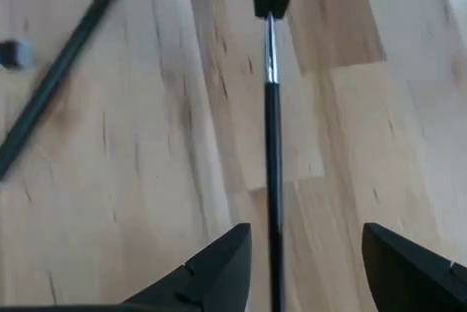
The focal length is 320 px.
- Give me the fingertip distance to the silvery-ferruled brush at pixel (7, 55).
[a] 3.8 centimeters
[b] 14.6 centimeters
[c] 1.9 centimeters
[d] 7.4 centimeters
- b
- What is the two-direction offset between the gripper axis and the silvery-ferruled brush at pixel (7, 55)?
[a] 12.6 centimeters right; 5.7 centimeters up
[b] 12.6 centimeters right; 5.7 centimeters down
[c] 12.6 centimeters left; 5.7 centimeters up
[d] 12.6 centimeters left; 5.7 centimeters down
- c
